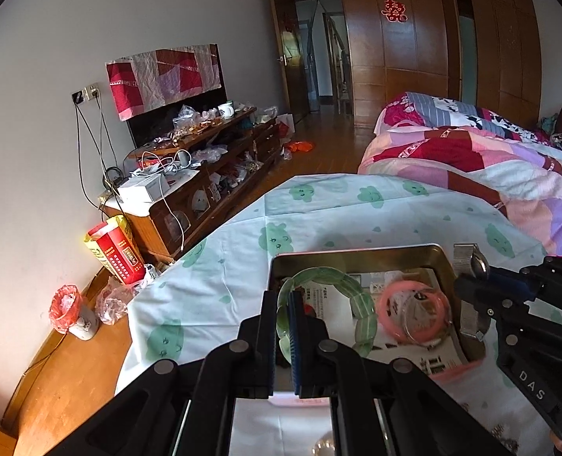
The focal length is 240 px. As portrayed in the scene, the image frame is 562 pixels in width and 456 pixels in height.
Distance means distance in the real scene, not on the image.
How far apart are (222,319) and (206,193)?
3.814ft

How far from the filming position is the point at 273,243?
0.340m

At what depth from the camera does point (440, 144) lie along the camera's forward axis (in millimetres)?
671

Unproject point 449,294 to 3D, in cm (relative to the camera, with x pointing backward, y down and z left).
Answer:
(-21.6, 7.3, -18.9)

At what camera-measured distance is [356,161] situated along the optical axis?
6.691ft

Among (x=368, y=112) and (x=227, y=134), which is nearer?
(x=227, y=134)

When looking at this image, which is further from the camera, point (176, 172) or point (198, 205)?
point (198, 205)

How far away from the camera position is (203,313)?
25.4 centimetres

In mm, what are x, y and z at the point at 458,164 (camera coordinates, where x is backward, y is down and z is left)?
(-608, -208, -569)

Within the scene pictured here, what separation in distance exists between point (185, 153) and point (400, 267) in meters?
1.129

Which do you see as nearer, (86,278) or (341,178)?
(341,178)

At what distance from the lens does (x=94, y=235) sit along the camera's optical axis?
981 mm

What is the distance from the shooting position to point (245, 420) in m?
0.157

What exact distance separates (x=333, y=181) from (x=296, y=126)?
2.958 meters

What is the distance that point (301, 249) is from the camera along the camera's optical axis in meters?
0.328

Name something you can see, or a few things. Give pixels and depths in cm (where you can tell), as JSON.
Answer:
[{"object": "tin", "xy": [360, 254], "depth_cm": 25.7}, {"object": "green bangle", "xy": [332, 307]}]

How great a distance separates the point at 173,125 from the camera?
1.327 meters

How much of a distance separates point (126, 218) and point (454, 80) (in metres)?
3.247
